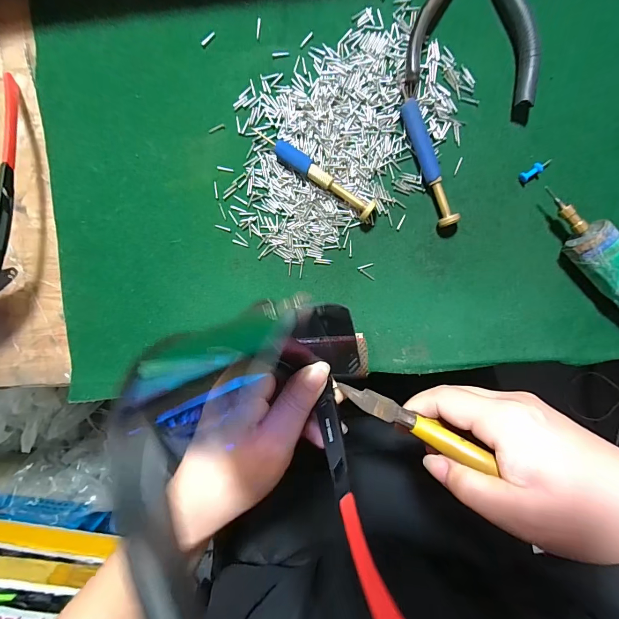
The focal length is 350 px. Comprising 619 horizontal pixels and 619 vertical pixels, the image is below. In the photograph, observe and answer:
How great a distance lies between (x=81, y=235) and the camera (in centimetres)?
26.1

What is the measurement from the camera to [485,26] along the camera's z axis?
23.5 cm

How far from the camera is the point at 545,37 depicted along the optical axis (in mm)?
235

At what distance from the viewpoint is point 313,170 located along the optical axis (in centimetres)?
23.7

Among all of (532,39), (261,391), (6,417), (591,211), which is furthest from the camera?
(6,417)

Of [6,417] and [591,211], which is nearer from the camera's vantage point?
[591,211]

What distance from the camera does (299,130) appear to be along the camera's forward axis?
243 mm

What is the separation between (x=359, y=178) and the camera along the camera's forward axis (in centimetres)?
24.6

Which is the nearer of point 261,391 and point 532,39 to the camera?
point 261,391

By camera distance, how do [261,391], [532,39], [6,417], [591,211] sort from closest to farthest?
[261,391]
[532,39]
[591,211]
[6,417]

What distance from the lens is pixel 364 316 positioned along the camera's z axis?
0.260 meters

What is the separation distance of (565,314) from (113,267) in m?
0.335

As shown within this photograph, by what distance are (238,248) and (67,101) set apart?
0.159 metres

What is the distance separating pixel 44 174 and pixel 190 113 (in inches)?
4.63

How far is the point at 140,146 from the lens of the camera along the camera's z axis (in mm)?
255

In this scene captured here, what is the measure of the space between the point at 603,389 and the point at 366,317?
116.4 cm

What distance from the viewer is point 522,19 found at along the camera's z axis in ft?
0.728

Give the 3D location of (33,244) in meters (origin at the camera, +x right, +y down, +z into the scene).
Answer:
(-0.207, -0.049, 0.263)

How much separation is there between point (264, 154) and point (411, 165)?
104 millimetres

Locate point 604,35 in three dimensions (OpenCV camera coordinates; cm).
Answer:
(19.7, -18.2, 23.3)

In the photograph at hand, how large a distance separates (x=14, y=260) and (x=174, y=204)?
0.130 m

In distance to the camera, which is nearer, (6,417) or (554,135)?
(554,135)

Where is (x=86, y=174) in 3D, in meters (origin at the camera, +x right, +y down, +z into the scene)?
(-0.162, -0.098, 0.255)
